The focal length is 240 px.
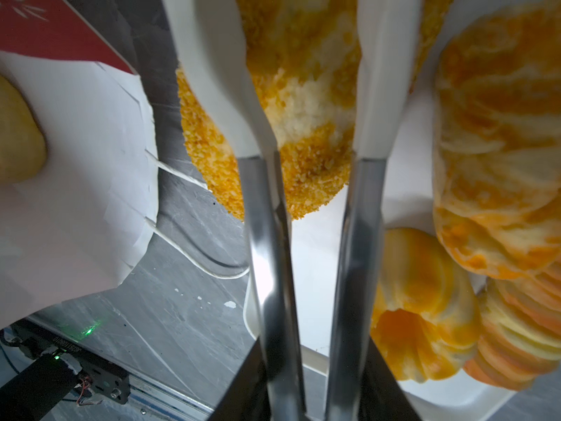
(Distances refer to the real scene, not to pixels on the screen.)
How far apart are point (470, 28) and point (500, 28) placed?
1.2cm

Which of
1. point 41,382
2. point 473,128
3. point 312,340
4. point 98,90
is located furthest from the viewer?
point 41,382

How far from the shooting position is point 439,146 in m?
0.107

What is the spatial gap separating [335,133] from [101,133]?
0.212m

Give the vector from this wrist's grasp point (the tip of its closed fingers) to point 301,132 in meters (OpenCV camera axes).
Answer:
(-0.004, -0.075, -0.007)

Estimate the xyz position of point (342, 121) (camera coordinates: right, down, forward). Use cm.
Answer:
(2.3, -3.1, 8.4)

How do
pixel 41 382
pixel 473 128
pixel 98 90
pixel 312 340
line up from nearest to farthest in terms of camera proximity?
pixel 473 128
pixel 98 90
pixel 312 340
pixel 41 382

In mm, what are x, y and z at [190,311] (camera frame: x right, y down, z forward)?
(-97, 104, 281)

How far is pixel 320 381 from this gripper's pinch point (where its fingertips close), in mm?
201

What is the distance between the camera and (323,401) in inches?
10.43

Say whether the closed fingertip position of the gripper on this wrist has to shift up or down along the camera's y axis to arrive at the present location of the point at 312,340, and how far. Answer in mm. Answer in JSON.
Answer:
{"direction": "down", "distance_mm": 68}

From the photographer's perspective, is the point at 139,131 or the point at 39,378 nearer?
the point at 139,131

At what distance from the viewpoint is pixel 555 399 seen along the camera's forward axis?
0.541 feet

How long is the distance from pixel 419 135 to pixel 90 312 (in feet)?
1.420

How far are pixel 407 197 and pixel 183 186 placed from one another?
0.177m

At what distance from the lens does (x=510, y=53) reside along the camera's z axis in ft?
0.247

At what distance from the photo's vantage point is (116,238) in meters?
0.270

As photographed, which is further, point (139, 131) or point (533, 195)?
point (139, 131)

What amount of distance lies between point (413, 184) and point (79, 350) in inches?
19.73

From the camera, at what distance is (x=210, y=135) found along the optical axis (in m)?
0.101

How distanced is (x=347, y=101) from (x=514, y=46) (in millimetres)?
66

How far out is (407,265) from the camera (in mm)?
127

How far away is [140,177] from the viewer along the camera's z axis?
22.3 cm

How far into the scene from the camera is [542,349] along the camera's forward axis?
11.9 centimetres

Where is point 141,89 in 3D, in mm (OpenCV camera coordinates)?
(-99, -83, 185)

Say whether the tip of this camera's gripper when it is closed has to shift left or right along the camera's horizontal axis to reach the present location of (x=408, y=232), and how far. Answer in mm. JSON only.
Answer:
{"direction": "right", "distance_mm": 73}

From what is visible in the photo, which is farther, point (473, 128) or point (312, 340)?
point (312, 340)
